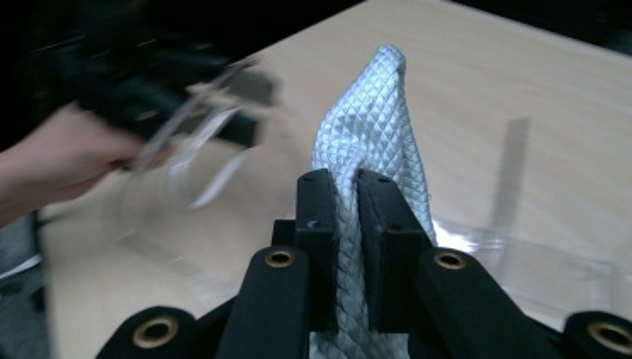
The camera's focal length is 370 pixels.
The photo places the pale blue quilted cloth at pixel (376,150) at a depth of 117 mm.
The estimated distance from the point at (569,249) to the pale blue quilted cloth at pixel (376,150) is 229 mm.
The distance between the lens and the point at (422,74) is 440 mm.
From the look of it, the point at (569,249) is 268 mm from the camera.
